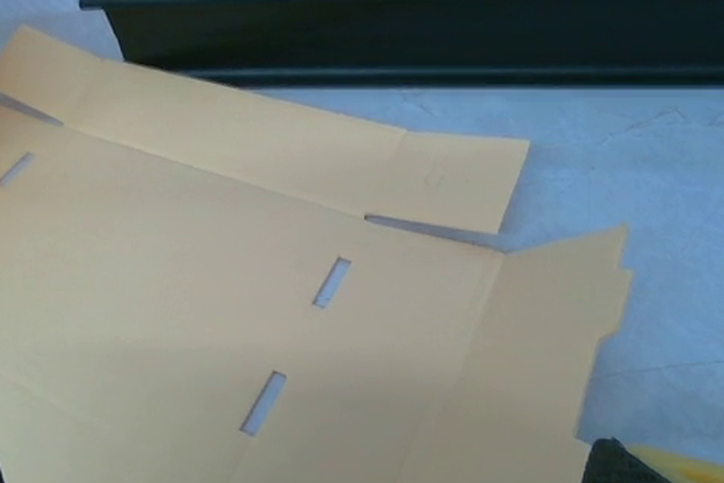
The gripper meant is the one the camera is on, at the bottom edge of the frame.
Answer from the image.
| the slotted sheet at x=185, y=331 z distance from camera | 7 in |
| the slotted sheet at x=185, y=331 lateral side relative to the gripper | left |
